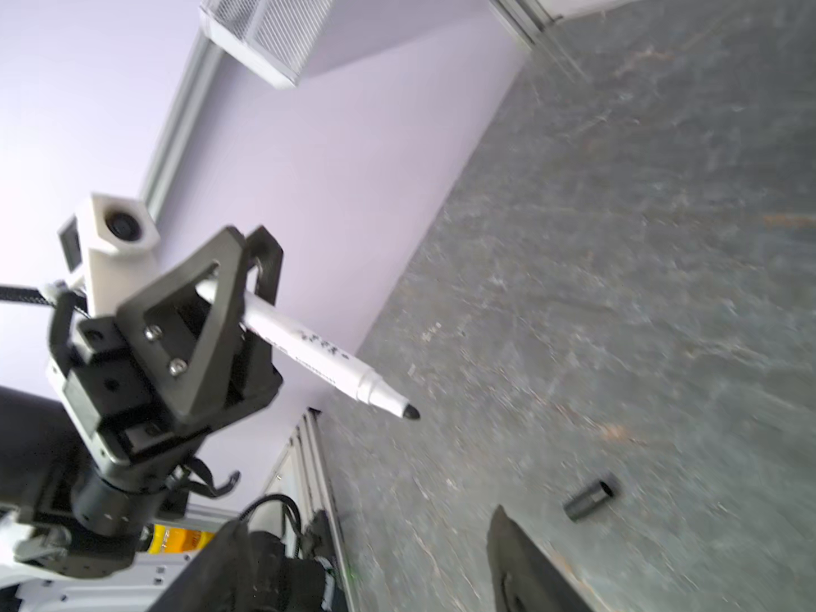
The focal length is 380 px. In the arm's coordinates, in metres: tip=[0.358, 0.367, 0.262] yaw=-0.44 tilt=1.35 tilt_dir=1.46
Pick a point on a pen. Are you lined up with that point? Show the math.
Pen: at (304, 347)
Going straight down, the gripper lands at: (744, 604)
Gap right in the picture ≈ -0.031 m
Gap up in the picture ≈ 0.073 m
Picture right, in the arm's axes = (cos(yaw), sin(yaw)) = (cos(-0.44), sin(-0.44)) = (0.905, -0.426)
Picture up, in the arm's axes = (-sin(yaw), cos(yaw)) = (0.426, 0.905)
Move = gap right × picture right + gap up × picture up = -0.031 × (0.905, -0.426) + 0.073 × (0.426, 0.905) = (0.003, 0.079) m
Goal = tip + move = (0.358, 0.367) + (0.003, 0.079) = (0.361, 0.446) m
Distance to move = √(0.003² + 0.079²) = 0.079 m
Lined up (within 0.02 m)? 0.079 ≥ 0.02, so no
